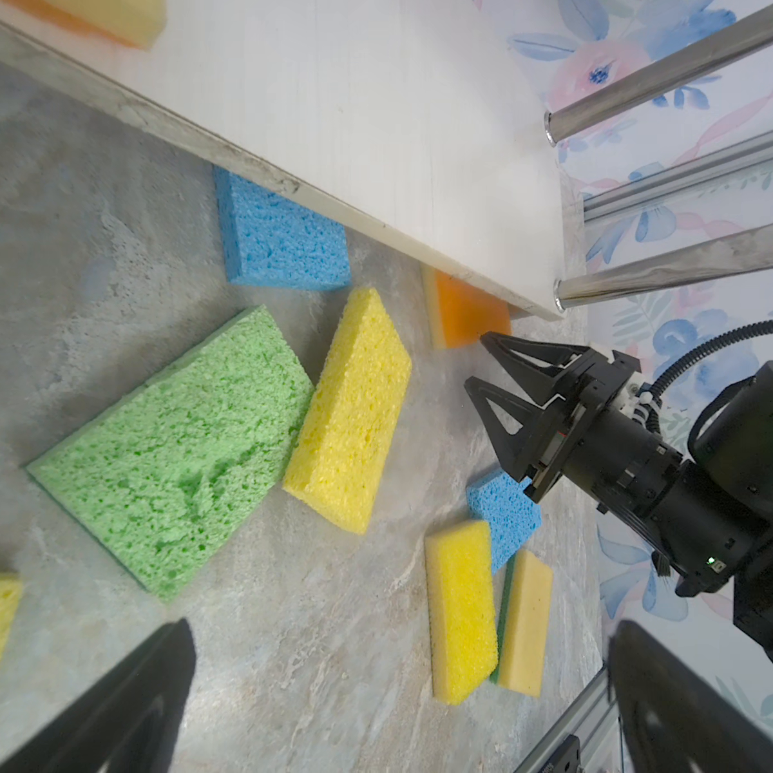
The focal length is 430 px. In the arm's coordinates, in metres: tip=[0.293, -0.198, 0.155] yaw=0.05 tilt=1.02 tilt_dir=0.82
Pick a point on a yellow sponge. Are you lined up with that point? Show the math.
Yellow sponge: pixel (339, 457)
Spot straight below the gripper: (158, 569)
Offset right in the image: about 0.082 m
Offset up in the image: about 0.043 m
Image right, in the arm's axes = (cos(yaw), sin(yaw)) = (cos(0.05), sin(0.05)) = (0.999, 0.050)
Image up, in the arm's axes = (-sin(yaw), cos(yaw)) = (-0.050, 0.999)
Move = offset right * image right + offset up * image up = 0.082 * (0.999, 0.050) + 0.043 * (-0.050, 0.999) = (0.080, 0.047) m
Goal = tip + move = (0.293, -0.198) + (0.080, 0.047) = (0.373, -0.151) m
Distance to move = sqrt(0.080^2 + 0.047^2) = 0.093 m
Lined up (within 0.02 m)? 0.093 >= 0.02, so no
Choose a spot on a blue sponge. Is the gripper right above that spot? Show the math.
Blue sponge: pixel (283, 243)
Spot straight below the gripper: (158, 569)
Offset right in the image: about 0.051 m
Offset up in the image: about 0.151 m
Image right, in the arm's axes = (cos(yaw), sin(yaw)) = (cos(0.05), sin(0.05)) = (0.999, 0.050)
Image up, in the arm's axes = (-sin(yaw), cos(yaw)) = (-0.050, 0.999)
Move = offset right * image right + offset up * image up = 0.051 * (0.999, 0.050) + 0.151 * (-0.050, 0.999) = (0.043, 0.153) m
Goal = tip + move = (0.293, -0.198) + (0.043, 0.153) = (0.336, -0.045) m
Distance to move = sqrt(0.043^2 + 0.153^2) = 0.159 m
Lined up (within 0.02 m)? 0.159 >= 0.02, so no
